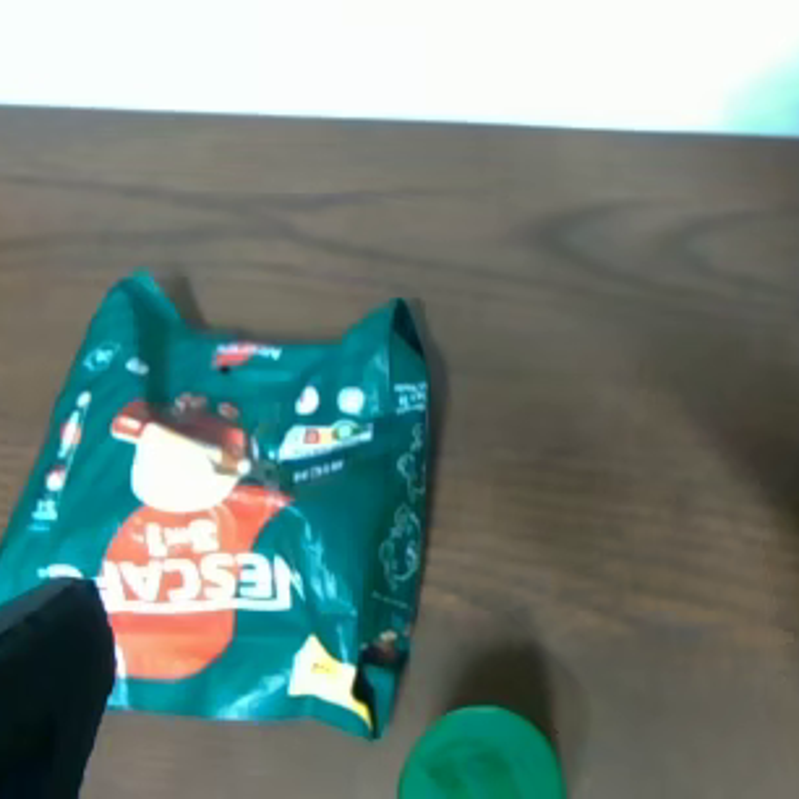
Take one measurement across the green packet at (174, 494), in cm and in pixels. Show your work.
True size: about 19.3 cm
Opposite edges: (30, 478), (424, 523)
Apparent size = sqrt((424 - 30)^2 + (523 - 478)^2) = 397 px
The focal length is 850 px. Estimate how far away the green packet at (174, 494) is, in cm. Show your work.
Distance = focal length * true size / apparent size = 850 * 19.3 / 397 = 41.3 cm
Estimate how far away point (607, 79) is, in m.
0.585
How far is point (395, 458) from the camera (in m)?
0.421
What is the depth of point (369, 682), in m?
0.400
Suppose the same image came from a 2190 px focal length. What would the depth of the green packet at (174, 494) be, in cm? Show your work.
Distance = focal length * true size / apparent size = 2190 * 19.3 / 397 = 106.5 cm
